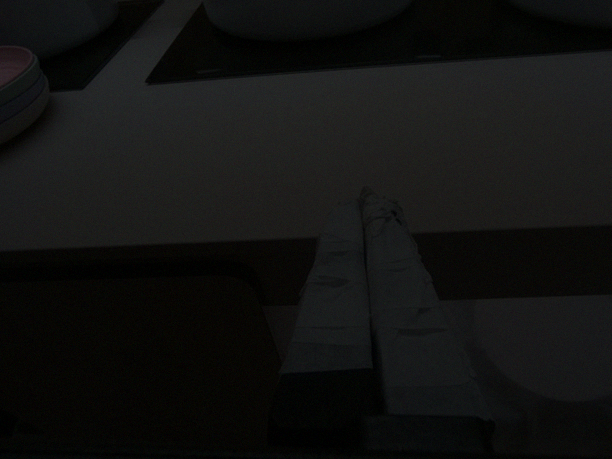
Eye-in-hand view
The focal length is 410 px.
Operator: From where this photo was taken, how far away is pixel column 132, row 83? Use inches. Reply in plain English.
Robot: That's 19.9 inches.
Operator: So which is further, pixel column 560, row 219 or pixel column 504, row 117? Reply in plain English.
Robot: That's pixel column 504, row 117.
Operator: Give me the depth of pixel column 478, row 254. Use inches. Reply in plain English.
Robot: Estimated at 11.1 inches.
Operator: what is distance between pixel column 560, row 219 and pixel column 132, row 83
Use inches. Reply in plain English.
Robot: ~18.9 inches
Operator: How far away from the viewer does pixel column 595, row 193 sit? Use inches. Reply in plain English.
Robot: 11.1 inches, roughly.
